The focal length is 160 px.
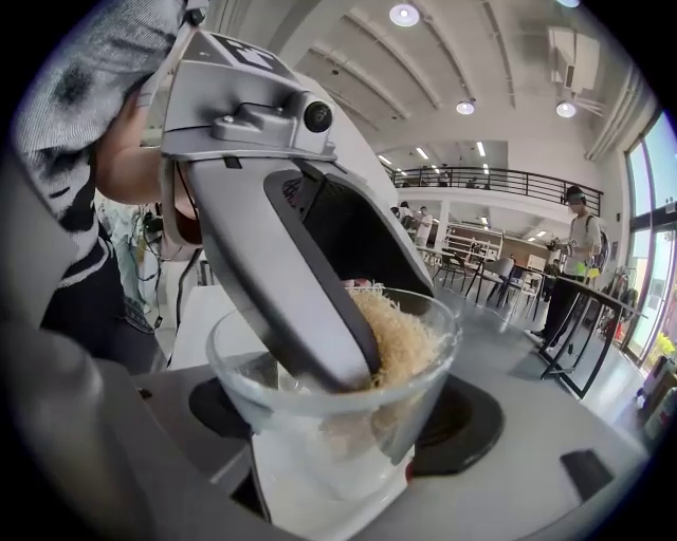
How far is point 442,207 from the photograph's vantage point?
15.595 feet

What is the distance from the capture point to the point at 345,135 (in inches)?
105.82

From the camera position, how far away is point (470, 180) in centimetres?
411.2

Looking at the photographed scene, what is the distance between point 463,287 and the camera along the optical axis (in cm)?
265.5

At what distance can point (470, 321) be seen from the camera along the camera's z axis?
141.4cm

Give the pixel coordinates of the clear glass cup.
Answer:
(430,364)

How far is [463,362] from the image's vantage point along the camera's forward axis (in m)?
0.86

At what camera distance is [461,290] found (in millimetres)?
2471
